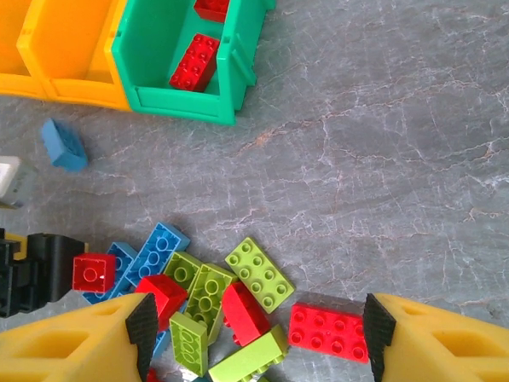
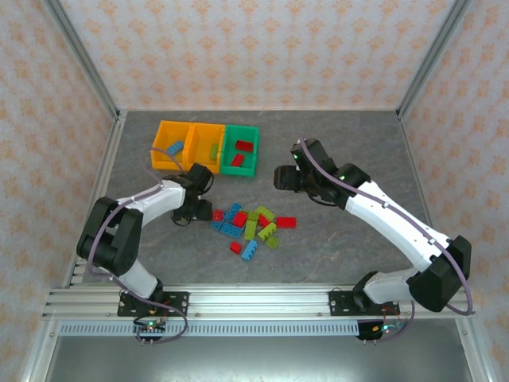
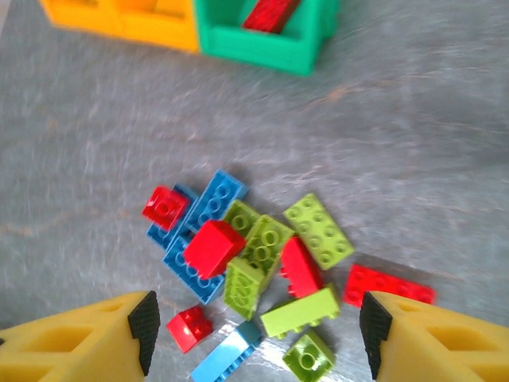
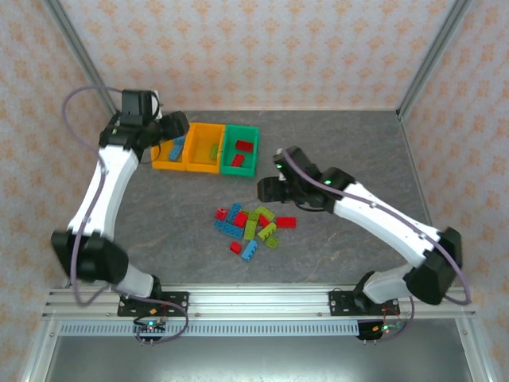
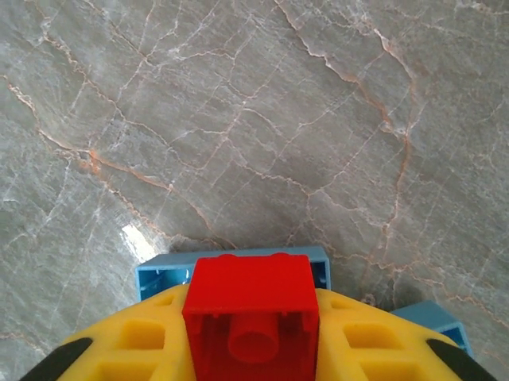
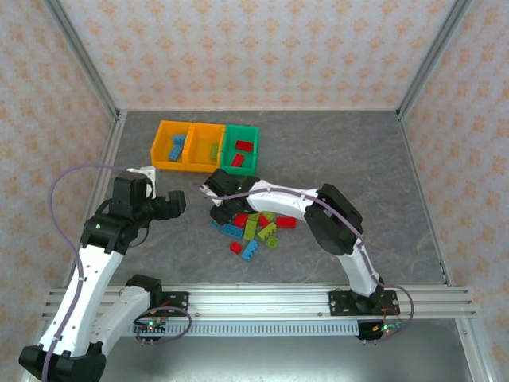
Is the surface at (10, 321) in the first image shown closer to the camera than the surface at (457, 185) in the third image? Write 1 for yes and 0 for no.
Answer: 0
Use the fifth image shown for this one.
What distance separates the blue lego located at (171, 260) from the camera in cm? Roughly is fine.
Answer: 11
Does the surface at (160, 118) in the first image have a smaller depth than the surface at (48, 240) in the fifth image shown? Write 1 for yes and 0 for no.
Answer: 0
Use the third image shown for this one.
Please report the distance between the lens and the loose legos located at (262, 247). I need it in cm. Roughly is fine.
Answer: 28
